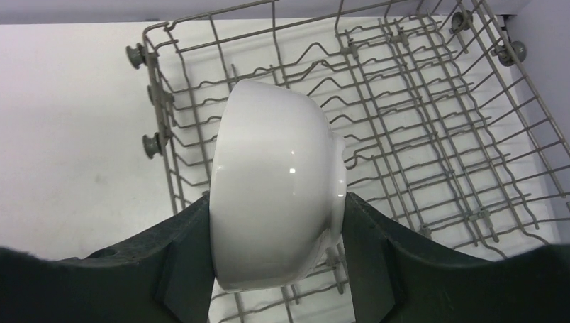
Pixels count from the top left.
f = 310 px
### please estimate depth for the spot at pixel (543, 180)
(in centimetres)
41.7 centimetres

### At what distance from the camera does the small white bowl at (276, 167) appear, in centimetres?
11.6 centimetres

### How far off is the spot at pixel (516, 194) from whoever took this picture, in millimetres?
414 millimetres

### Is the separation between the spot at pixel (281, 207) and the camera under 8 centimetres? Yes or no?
no

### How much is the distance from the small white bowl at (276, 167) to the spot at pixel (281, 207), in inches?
0.6 inches

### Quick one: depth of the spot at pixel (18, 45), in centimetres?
48.3 centimetres

